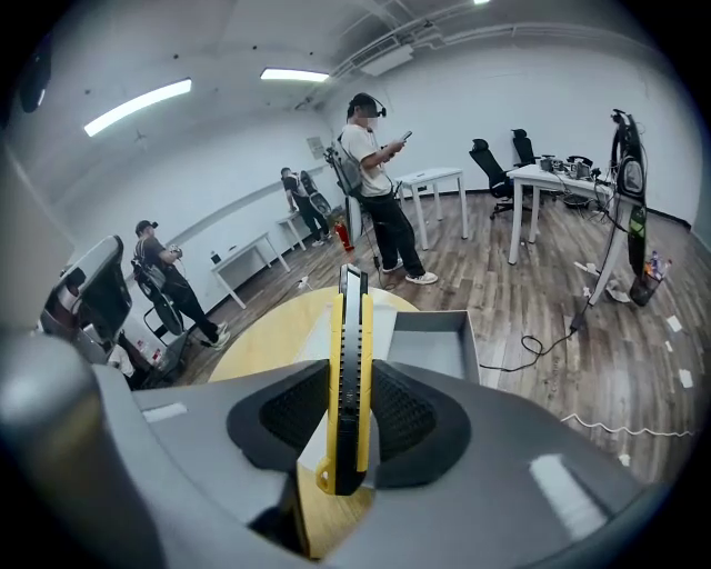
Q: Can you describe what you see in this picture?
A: My gripper is holding a yellow and black object over a round wooden table with an open grey box on it, in a white room with a wood-look floor, white tables, office chairs and several people standing around.
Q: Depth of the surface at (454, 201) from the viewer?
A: around 2.40 m
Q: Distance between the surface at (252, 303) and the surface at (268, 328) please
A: around 2.03 m
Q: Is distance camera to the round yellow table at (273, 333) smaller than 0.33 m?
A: no
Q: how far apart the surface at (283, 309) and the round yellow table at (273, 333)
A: around 0.09 m
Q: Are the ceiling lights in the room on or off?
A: They are on.
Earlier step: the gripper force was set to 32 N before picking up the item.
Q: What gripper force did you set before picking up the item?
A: I set the gripper force to 32 N.
